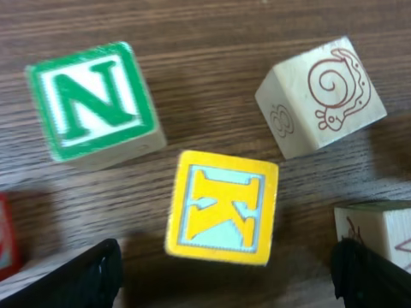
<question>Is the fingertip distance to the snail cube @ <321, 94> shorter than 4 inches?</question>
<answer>Yes.</answer>
